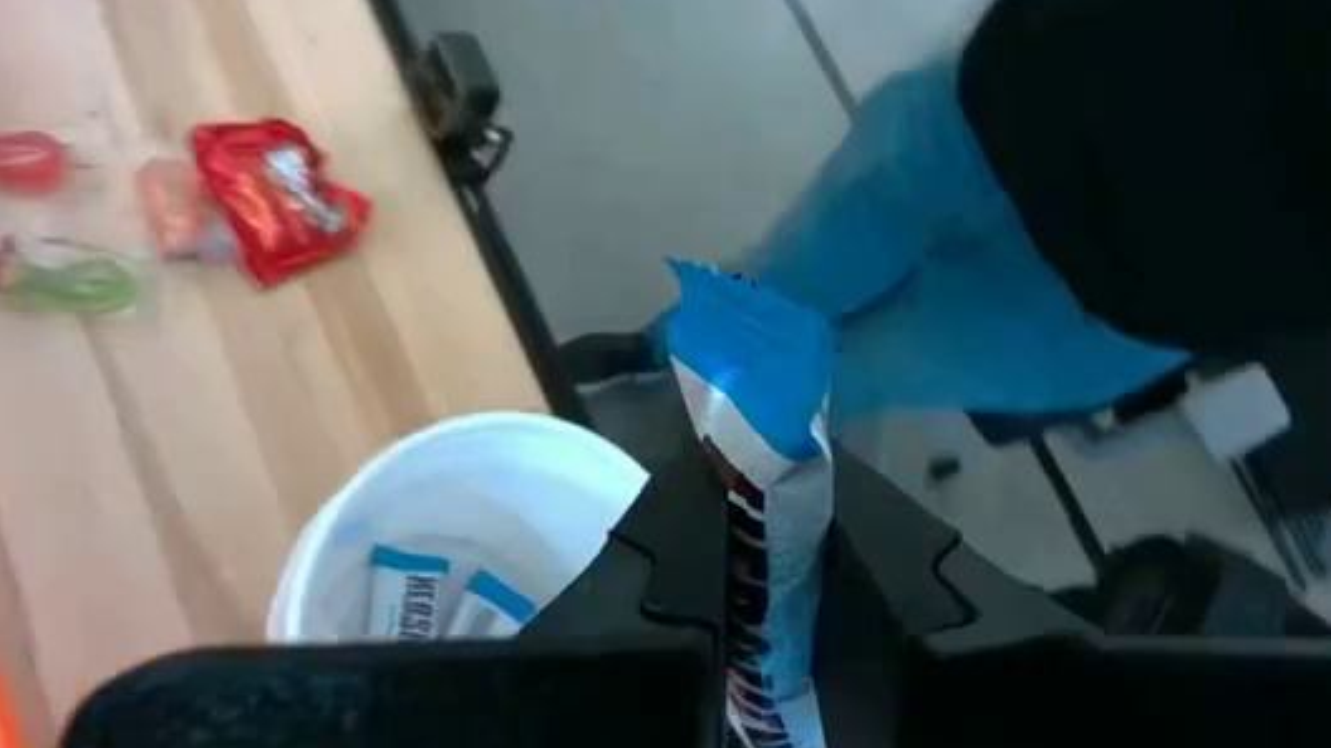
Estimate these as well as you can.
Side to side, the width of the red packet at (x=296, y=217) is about 5.6 centimetres.
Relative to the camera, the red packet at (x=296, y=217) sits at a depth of 39.5 centimetres.
